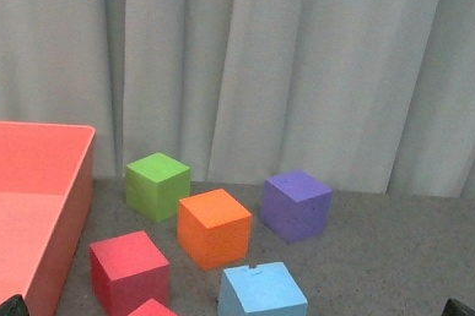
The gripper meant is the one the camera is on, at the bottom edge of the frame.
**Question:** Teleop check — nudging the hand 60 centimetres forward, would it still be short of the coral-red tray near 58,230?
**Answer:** no

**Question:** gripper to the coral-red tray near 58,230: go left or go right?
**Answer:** left

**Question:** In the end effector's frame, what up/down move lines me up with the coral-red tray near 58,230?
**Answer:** down by 16.4 centimetres

